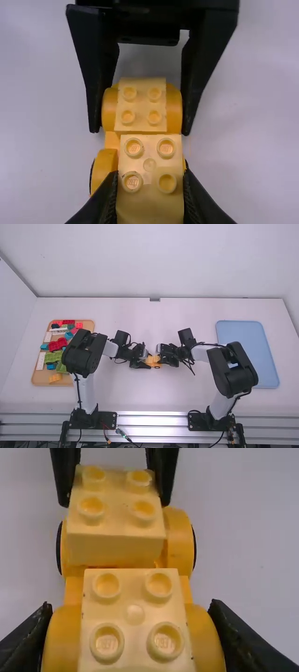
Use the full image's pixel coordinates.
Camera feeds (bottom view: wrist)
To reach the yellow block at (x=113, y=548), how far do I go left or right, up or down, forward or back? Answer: 0.1 in to the left, then 1.3 in up, then 0.0 in forward
